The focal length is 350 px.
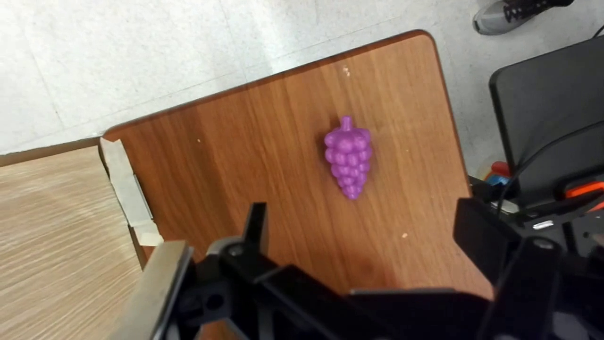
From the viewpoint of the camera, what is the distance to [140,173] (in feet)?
1.134

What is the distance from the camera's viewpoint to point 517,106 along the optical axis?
14.80 inches

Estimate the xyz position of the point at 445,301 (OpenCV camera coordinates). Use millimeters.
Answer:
(38, 34, 91)

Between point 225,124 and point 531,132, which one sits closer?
point 225,124

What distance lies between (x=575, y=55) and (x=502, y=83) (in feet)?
0.264

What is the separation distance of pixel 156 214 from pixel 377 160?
0.750 feet

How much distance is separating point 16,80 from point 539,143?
1318 millimetres

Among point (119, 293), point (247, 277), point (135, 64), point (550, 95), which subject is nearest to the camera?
point (247, 277)

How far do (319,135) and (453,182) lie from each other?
139 millimetres

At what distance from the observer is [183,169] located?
13.57 inches

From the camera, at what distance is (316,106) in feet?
1.088

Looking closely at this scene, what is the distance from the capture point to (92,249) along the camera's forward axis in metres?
0.305

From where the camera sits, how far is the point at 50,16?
100.6 centimetres

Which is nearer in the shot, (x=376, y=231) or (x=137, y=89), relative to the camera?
(x=376, y=231)

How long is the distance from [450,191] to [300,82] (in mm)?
181

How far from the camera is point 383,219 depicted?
34.9 cm

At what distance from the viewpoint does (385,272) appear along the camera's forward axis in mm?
358

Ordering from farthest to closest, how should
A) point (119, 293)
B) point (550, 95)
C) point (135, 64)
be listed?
point (135, 64), point (550, 95), point (119, 293)

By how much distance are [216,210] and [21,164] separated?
0.525ft

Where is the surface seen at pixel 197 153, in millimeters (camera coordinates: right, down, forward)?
(-104, -18, 342)

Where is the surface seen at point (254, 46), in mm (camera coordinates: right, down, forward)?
(-144, -374, 1031)

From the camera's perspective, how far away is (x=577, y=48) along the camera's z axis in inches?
14.44

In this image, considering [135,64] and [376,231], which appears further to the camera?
[135,64]
